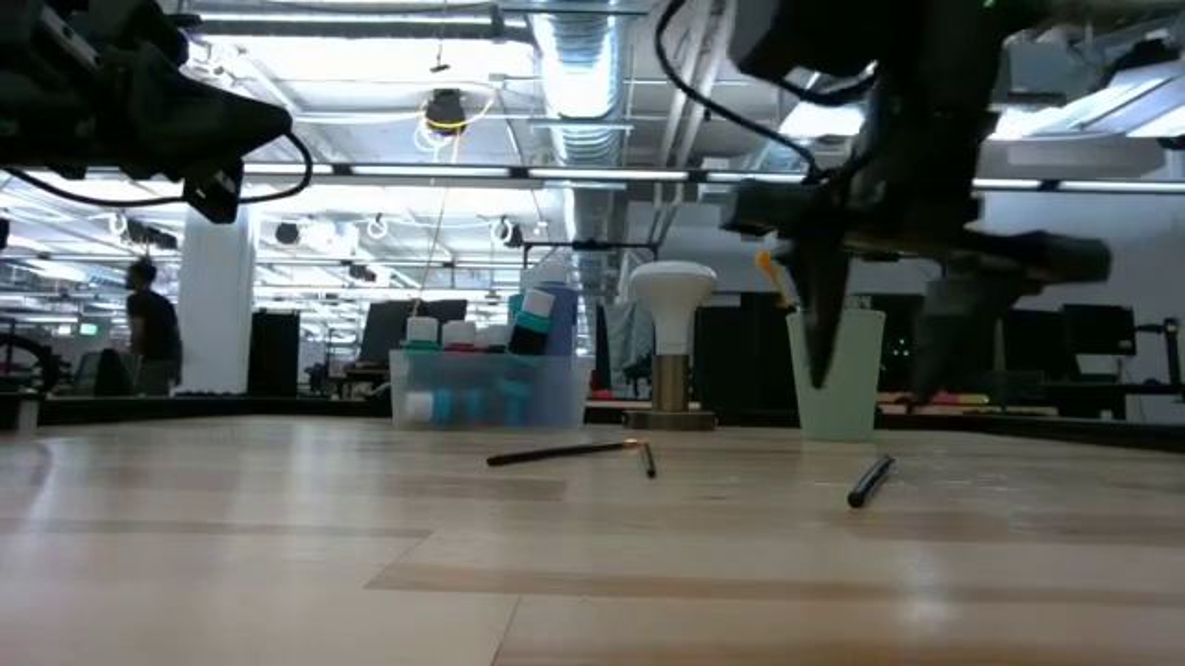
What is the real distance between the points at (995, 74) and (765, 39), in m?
0.114
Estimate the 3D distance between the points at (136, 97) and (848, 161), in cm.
40.0
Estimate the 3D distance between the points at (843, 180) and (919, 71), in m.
0.064
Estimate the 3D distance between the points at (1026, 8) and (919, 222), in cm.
11.1
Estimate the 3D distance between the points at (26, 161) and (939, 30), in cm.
51.7
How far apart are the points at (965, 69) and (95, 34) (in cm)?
48.0
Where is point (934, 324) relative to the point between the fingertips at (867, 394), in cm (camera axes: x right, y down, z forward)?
3.7, -3.7, 0.2
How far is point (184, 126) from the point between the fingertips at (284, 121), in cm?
5.4
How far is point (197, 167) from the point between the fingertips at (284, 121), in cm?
6.3
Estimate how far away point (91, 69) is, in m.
0.324
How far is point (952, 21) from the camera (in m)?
0.282
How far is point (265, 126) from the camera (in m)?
0.371
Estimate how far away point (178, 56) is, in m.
0.412
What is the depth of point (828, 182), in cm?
35.1
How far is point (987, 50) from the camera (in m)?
0.283
